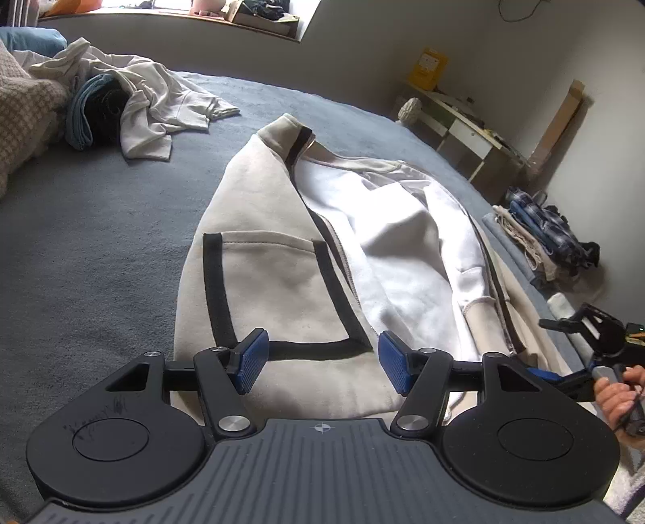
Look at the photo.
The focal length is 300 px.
front-most of the spot at column 155, row 239, the spot at column 173, row 142: The spot at column 155, row 239
depth at the spot at column 301, row 88: 147.6 centimetres
camera-to-spot at column 182, row 82 distance: 52.8 centimetres
